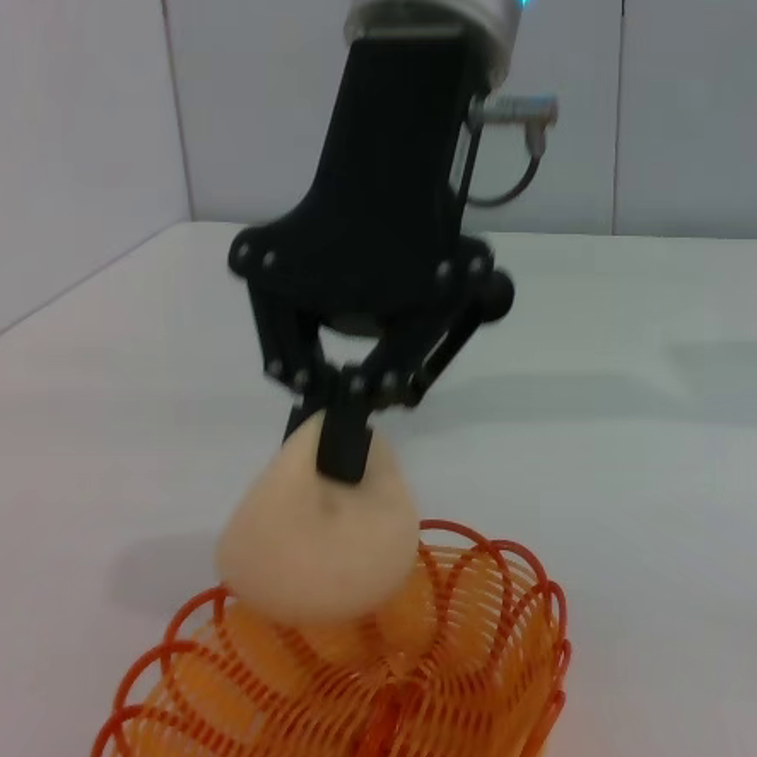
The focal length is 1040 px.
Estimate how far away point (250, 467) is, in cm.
53.8
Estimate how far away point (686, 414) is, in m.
0.593
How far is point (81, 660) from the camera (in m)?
0.403
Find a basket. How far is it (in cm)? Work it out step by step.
Position in the image: (448, 677)
Edges: (163, 642), (568, 642)
Size in pixels = 568 - 163 = 405 px
Real size ≈ 13.6 cm
Distance from the camera = focal length * real size / size in pixels = 1040 * 13.6 / 405 = 34.9 cm
